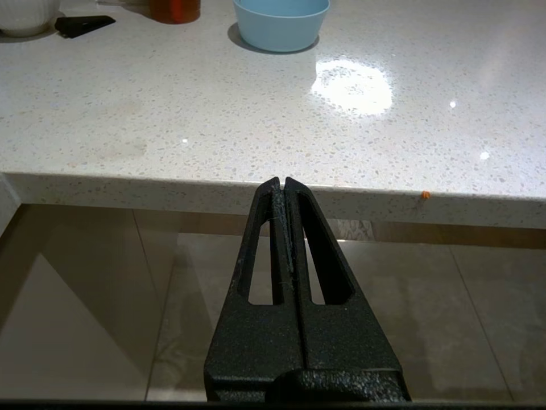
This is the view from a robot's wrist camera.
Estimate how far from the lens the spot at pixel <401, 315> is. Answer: Along the camera's viewing axis, the spot at pixel <401, 315> is 116.8cm out.
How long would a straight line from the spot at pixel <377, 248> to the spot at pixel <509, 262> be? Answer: The spot at pixel <509, 262> lies at a distance from the spot at pixel <377, 248> of about 47.5cm.
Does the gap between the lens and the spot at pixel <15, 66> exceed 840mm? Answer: nope
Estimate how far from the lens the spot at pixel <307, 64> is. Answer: Along the camera's viewing axis, the spot at pixel <307, 64> is 42.1cm out.
